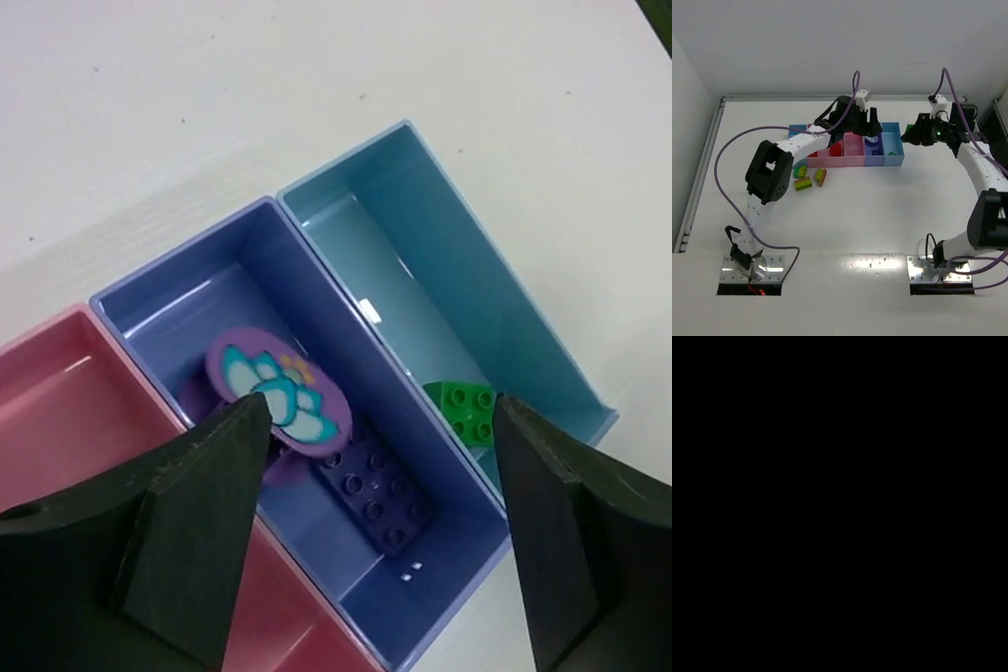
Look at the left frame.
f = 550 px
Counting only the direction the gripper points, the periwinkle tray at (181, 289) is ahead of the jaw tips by 9.2 centimetres.
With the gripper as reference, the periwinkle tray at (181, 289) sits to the left.
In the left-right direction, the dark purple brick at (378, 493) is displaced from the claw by 0.5 centimetres to the left.
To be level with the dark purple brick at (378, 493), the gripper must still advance 3.2 centimetres.
